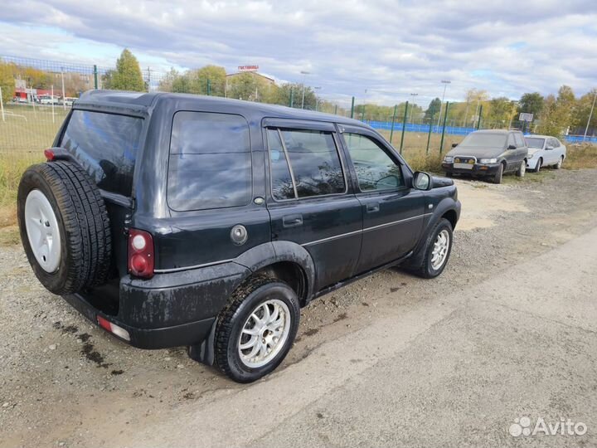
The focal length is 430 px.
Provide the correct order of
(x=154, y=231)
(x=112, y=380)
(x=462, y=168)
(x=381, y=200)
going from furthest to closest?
(x=462, y=168) > (x=381, y=200) > (x=112, y=380) > (x=154, y=231)

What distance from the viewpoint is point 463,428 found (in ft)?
8.66

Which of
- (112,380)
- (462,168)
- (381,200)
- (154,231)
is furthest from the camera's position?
(462,168)

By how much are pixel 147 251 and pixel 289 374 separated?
4.70 feet

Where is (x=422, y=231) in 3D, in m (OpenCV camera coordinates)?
(1.35, 0.09, 4.66)

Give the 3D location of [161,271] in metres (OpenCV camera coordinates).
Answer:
(-0.78, 0.27, 2.42)

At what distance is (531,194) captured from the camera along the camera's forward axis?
12.8 m

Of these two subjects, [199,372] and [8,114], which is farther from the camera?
[8,114]

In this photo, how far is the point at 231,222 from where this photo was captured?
2.63 metres

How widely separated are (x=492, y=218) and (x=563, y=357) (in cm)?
600

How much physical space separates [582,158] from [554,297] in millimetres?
24322

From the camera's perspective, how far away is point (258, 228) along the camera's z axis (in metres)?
2.78

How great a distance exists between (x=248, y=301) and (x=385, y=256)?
187 centimetres

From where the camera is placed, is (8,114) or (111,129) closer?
(111,129)

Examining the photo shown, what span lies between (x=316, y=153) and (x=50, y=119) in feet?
49.8

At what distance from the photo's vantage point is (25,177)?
270 cm

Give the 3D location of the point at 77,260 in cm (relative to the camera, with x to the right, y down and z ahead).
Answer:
(-127, 21, 245)

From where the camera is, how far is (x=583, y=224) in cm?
899

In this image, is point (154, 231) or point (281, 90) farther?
point (281, 90)

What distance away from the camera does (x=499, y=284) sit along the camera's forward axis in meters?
5.17

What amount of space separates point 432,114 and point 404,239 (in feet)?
48.2

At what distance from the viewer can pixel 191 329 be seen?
8.55 feet

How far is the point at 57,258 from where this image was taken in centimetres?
256
